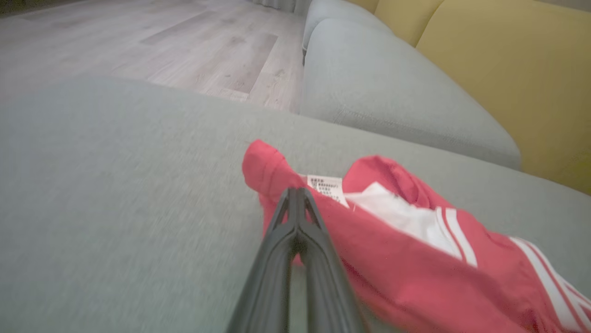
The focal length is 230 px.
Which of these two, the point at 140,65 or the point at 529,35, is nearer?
the point at 529,35

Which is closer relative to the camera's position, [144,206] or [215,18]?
[144,206]

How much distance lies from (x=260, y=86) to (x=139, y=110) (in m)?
1.026

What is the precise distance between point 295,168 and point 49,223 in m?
0.199

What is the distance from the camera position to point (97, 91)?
0.912 ft

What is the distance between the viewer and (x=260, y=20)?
2261mm

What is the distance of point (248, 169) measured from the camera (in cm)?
11.8

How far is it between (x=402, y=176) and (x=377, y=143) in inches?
4.41

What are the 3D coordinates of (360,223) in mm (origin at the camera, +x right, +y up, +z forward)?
(38, -27, 132)

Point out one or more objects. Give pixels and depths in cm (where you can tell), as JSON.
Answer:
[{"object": "grey sofa cushion", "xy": [116, 208], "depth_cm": 16.9}, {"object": "white label", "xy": [325, 187]}, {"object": "garment", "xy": [416, 258], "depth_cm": 14.2}, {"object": "yellow backrest", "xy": [508, 69], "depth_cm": 70.6}]

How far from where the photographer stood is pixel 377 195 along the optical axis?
0.190 metres

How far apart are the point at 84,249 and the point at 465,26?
1.390 metres

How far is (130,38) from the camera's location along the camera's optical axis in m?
1.282

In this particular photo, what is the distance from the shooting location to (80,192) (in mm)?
172

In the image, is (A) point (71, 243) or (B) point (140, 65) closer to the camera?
(A) point (71, 243)

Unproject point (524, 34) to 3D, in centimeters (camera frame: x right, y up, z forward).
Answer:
(73.5, 45.7, 67.2)

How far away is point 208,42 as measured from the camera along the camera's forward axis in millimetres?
1496

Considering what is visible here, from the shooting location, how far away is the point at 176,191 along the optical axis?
19.0cm
